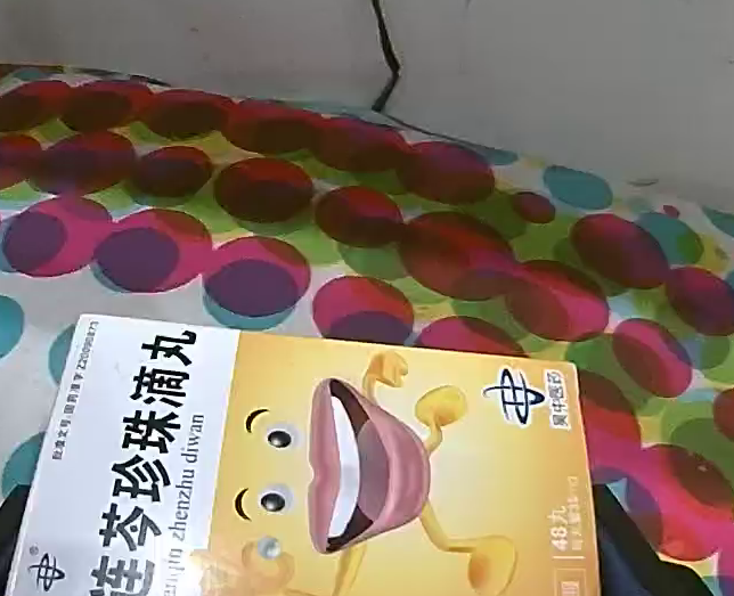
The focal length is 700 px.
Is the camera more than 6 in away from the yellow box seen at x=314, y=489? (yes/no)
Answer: No.
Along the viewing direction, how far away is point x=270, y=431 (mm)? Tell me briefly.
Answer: The camera is separated from point x=270, y=431 by 102 mm.
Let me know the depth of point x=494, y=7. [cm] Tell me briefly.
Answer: Point x=494, y=7 is at a depth of 20.4 cm.
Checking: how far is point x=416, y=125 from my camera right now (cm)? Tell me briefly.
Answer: The range from the camera to point x=416, y=125 is 24.2 cm.
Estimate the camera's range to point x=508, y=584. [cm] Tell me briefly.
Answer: The z-distance from the camera to point x=508, y=584 is 9.3 cm.
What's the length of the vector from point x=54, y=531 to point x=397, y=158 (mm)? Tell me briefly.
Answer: Point x=397, y=158 lies at a distance from point x=54, y=531 of about 165 mm.
